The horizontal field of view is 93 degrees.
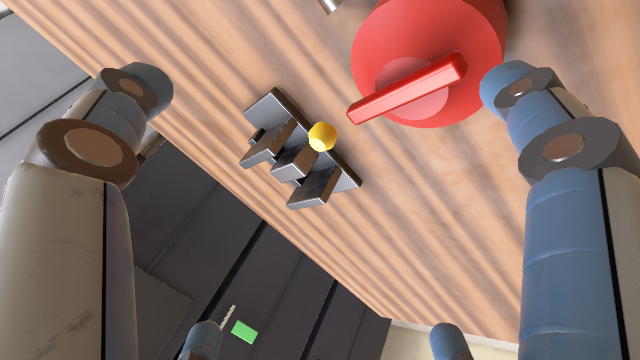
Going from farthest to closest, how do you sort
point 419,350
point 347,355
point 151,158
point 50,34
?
point 419,350 → point 347,355 → point 151,158 → point 50,34

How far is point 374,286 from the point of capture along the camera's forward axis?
29.48 inches

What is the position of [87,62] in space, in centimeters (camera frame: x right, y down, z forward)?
(-39.8, -20.1, 52.4)

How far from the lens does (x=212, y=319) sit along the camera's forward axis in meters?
1.934

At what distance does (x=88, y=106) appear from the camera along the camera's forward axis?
8.9 cm

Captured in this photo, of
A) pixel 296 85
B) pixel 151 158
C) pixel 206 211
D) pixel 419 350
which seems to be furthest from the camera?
pixel 419 350

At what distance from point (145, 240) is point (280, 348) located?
1.198 metres

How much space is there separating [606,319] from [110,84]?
0.136 metres

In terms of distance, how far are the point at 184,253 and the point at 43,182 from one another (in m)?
2.036

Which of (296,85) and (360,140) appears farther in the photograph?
(360,140)

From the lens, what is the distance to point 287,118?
38.8 cm

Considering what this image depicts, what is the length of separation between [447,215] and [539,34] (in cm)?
25.3

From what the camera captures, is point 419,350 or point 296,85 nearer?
point 296,85

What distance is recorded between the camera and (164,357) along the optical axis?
1.725 metres

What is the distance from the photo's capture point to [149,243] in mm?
1779

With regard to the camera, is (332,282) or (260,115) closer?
(260,115)

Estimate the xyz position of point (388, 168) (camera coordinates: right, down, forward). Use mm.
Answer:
(89, -15, 399)

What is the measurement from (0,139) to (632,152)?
6.941ft

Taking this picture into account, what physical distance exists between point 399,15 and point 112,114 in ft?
0.599

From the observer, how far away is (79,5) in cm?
41.8

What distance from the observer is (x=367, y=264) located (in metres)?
0.665

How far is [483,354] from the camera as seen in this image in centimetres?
293.1

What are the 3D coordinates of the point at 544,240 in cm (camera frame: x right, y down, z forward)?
(4.6, 1.2, 6.2)
